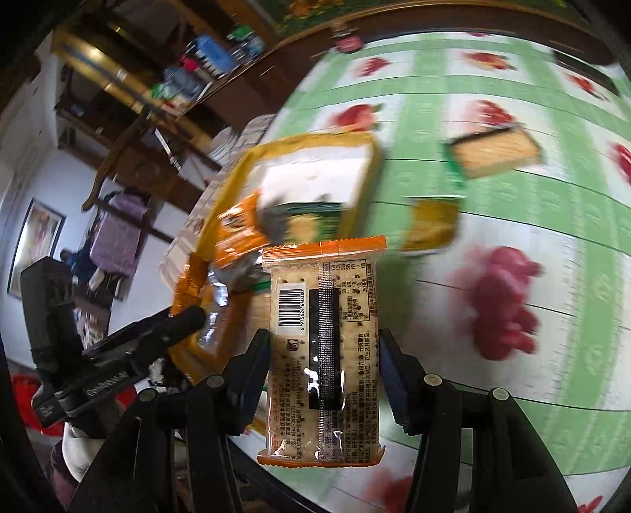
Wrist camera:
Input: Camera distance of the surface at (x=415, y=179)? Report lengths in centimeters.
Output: about 20.9 centimeters
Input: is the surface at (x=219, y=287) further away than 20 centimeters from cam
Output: yes
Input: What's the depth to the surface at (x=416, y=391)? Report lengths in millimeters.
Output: about 72 millimeters
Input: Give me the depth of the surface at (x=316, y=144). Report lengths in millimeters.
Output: about 254 millimeters
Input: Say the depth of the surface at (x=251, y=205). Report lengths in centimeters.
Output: about 24.2 centimeters
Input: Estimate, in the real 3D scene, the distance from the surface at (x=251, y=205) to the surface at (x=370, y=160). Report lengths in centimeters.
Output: about 13.0 centimeters
